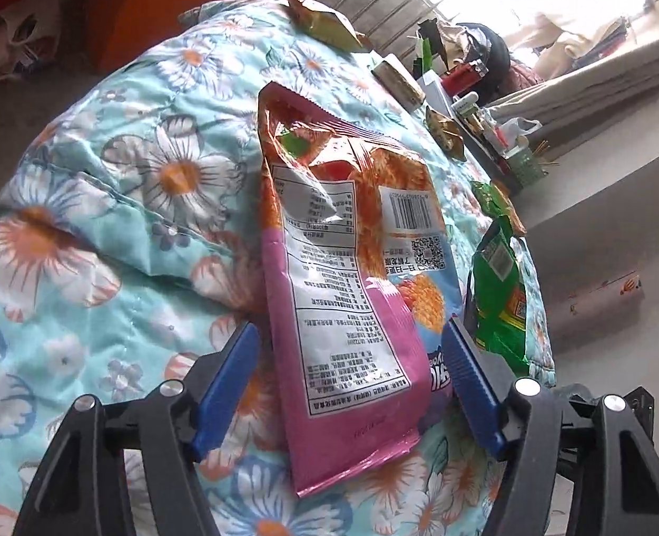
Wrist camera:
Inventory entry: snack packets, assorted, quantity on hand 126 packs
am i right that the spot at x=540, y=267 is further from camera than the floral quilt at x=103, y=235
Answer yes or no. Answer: Yes.
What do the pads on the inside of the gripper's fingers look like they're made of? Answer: They look like they are made of blue rubber or foam.
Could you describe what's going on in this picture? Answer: A gripper with two dark fingers and blue pads is positioned around a shiny pink and orange package lying on a light blue flowered cloth. More packages, including a green one, lie farther along the cloth, and a clutter of assorted items sits beyond them near a pale wall.
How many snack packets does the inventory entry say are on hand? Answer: The entry lists 126 packs on hand.
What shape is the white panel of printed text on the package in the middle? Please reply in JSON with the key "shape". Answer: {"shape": "roughly rectangular"}
